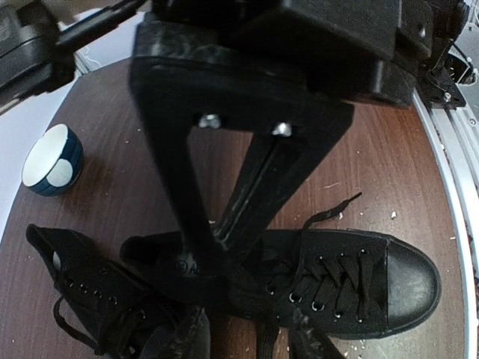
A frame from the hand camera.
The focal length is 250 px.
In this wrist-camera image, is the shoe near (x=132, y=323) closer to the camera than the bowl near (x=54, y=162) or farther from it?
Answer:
Closer
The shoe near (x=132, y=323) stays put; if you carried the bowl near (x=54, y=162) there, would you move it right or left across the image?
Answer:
Right
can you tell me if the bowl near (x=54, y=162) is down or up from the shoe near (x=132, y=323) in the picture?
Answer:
Up
